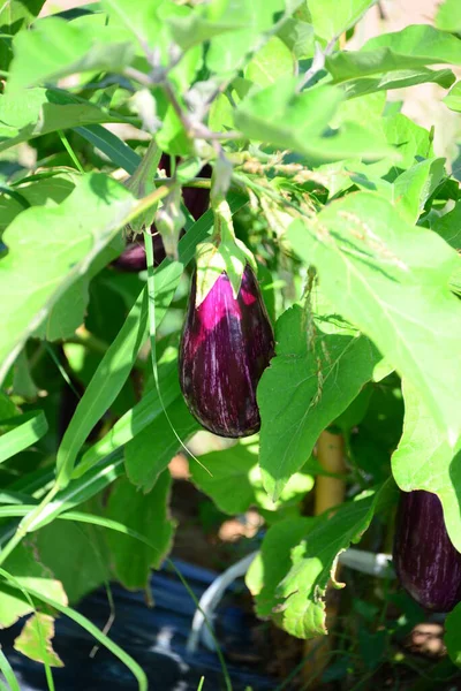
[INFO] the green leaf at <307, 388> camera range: 1.156 m
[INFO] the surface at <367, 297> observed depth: 0.924 m
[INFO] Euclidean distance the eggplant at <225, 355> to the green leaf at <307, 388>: 0.077 m
